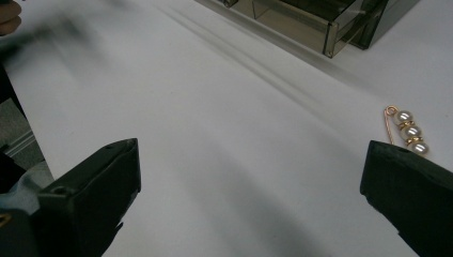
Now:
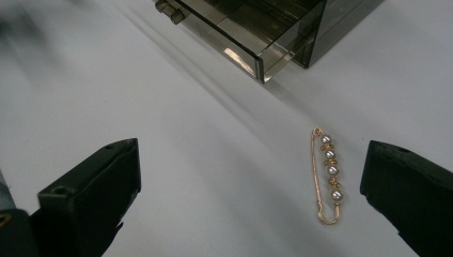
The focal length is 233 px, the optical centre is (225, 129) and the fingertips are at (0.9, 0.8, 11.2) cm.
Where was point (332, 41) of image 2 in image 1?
[393, 19]
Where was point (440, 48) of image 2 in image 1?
out of view
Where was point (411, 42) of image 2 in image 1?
out of view
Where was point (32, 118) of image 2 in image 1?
[77, 111]
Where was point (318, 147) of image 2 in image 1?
[394, 126]
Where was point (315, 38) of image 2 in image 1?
[383, 9]
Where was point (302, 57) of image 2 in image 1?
[362, 37]
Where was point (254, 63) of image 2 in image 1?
[326, 31]
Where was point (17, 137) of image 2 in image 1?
[62, 130]
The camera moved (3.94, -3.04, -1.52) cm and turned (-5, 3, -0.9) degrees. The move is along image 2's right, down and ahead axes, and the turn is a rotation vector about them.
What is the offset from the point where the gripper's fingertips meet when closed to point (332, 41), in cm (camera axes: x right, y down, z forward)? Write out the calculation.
Match in image 1: (393, 19)
Lens distortion: small
With the camera's turn undone = (393, 19) rotated by (5, -3, 0.9) degrees = (384, 0)
Disparity in x = 384 − 332 = 52 px
Pixels from centre = 384 − 225 = 159 px
Depth = (focal length × move right − pixels from centre × move ahead) / disparity = (233 × 3.94 − 159 × (-1.52)) / 52 = (918.02 − (-241.68)) / 52 = 1159.7 / 52 = 22.3 cm
Right of the camera ≈ 10.4 cm
Down from the camera ≈ -8.5 cm
Offset = (right, down, depth) − fingertips = (10.4, -8.5, 22.3) − (0.9, 0.8, 11.2) = (9.5, -9.3, 11.1) cm
Between the fingers? no
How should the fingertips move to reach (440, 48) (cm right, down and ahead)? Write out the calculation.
Match in image 1: out of view, so can't triangulate
Depth by eye ≈ 21.5 cm
Right of the camera ≈ 20.1 cm
Down from the camera ≈ -7.5 cm
Offset = (right, down, depth) − fingertips = (20.1, -7.5, 21.5) − (0.9, 0.8, 11.2) = (19.2, -8.3, 10.3) cm
Between the fingers? no
